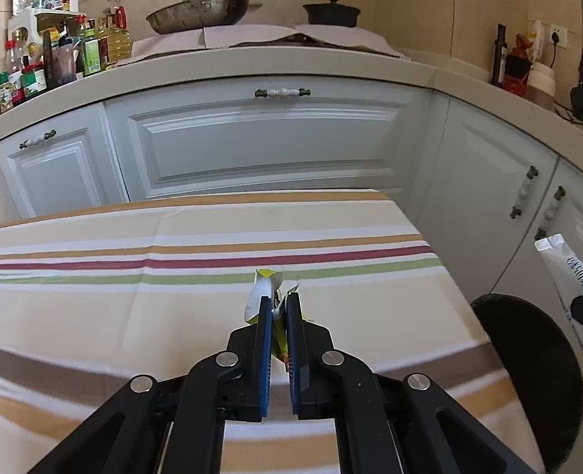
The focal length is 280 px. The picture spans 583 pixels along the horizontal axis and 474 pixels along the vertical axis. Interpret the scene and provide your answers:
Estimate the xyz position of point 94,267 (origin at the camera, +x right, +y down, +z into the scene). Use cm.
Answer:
(-20.3, 3.2, 23.2)

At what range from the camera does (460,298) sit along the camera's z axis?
0.220 metres

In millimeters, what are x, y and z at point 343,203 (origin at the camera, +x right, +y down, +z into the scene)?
(65, -41, 337)

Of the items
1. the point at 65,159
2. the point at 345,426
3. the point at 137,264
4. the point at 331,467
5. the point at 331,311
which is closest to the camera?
the point at 345,426

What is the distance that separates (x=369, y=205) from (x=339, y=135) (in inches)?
14.45

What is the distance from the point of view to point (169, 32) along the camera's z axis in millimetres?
556

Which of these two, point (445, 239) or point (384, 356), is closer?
point (384, 356)

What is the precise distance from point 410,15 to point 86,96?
1035 mm

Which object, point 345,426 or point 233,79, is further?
point 233,79

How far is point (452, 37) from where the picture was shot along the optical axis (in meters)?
0.558

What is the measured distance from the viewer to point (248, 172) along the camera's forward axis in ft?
2.127

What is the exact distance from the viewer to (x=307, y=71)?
1.665 ft

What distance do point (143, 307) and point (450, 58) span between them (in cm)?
94.0

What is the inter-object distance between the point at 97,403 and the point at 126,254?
6.26 inches

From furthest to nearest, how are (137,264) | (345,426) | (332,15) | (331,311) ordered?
(332,15), (137,264), (331,311), (345,426)

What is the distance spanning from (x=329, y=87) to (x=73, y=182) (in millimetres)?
655

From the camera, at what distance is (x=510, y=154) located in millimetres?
422

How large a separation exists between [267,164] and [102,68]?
0.618 metres

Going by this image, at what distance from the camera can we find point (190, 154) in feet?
1.910

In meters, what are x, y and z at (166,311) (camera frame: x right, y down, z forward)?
(-0.101, 0.061, 0.202)

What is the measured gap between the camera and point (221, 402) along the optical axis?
66mm

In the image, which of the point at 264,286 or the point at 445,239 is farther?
the point at 445,239

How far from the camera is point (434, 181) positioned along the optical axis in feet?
2.273
